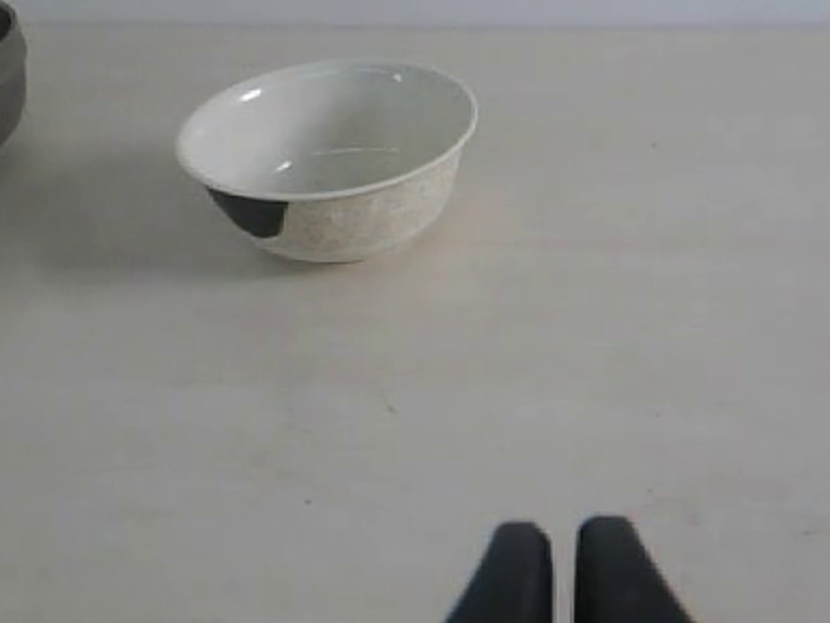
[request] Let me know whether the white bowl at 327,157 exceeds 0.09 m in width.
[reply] yes
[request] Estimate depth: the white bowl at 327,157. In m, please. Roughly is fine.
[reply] 0.50 m
